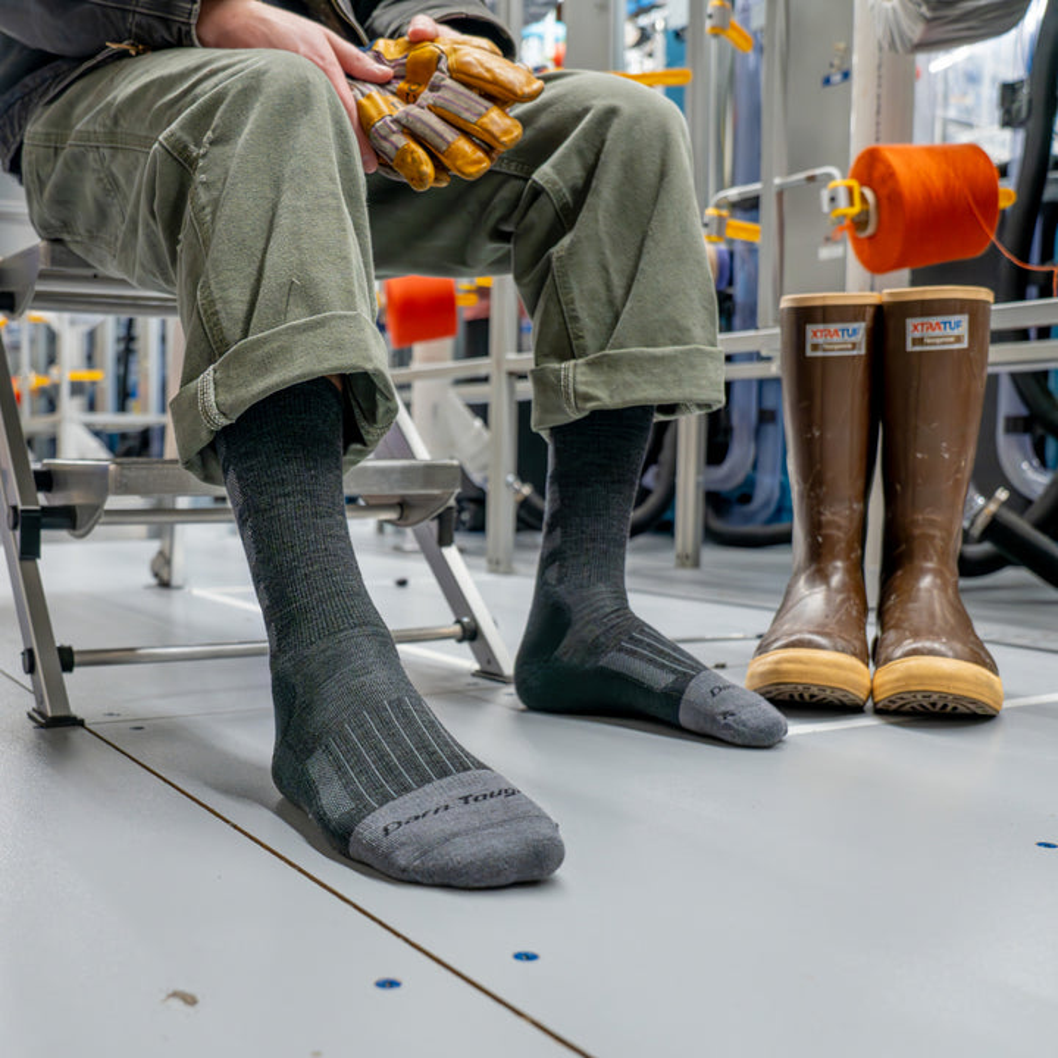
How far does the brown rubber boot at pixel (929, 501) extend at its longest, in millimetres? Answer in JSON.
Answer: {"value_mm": 383}
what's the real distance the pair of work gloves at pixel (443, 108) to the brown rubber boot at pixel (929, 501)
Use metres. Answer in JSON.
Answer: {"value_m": 0.578}
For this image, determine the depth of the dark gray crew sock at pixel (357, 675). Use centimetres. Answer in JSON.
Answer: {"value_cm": 121.1}
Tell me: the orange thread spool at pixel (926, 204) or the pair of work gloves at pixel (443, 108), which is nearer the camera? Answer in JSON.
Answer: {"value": "pair of work gloves"}
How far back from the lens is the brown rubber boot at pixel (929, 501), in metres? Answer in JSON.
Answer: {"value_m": 1.584}
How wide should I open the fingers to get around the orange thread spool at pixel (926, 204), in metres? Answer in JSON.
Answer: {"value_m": 0.149}
